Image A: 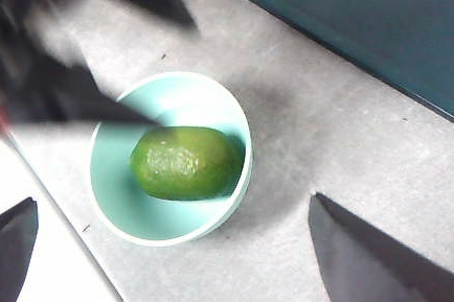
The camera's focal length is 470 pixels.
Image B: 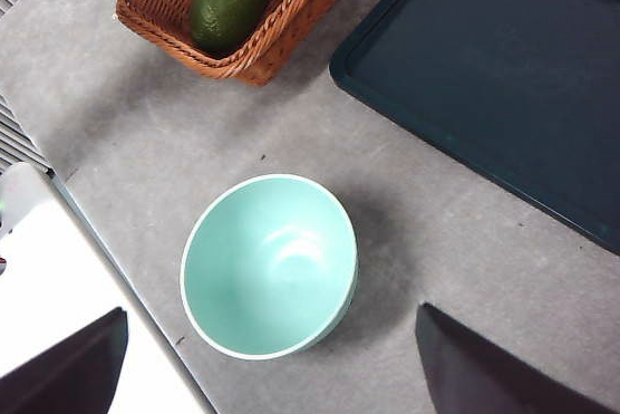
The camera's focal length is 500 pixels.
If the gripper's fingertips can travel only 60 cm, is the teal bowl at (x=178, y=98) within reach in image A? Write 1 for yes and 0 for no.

1

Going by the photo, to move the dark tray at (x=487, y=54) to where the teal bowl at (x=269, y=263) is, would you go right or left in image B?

Left.

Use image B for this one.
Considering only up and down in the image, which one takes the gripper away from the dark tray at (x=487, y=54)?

Down.

